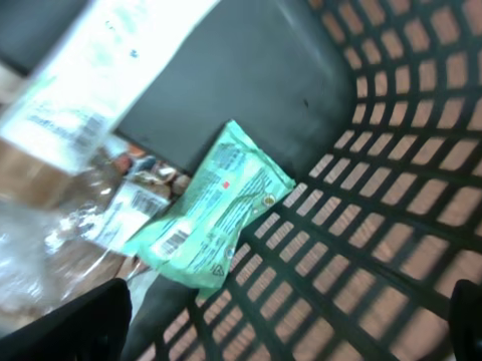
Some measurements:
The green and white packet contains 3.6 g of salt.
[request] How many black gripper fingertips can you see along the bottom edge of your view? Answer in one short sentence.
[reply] There are two black gripper fingertips.
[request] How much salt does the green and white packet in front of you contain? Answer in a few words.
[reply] 3.6 g of salt
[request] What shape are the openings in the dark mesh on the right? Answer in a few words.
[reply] Rectangular with rounded corners
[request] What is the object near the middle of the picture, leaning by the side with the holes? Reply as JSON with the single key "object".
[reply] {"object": "green and white packet"}
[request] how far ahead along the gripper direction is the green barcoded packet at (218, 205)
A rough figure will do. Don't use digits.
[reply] Six inches.
